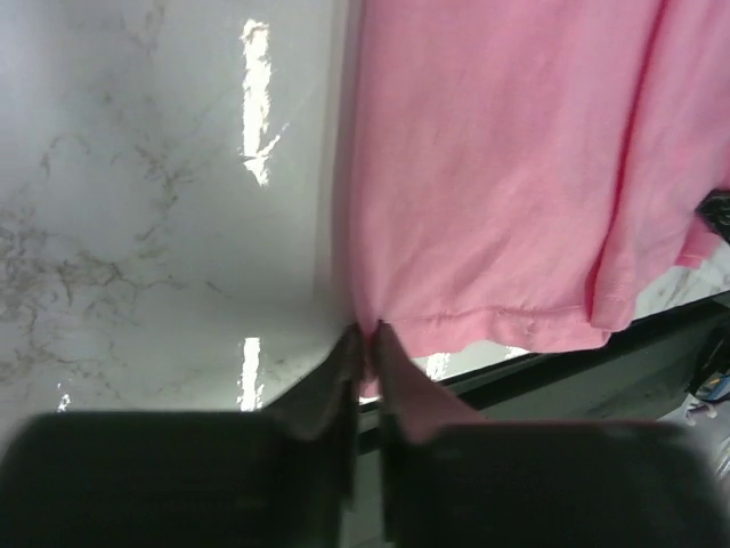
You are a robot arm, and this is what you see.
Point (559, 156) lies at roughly 15.5 centimetres from the camera.
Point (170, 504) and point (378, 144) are 10.3 centimetres apart.
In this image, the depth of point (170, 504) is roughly 3.0 centimetres.
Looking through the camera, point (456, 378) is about 20.2 centimetres away.
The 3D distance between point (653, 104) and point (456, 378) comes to 13.5 centimetres.
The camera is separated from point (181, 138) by 9.4 centimetres.
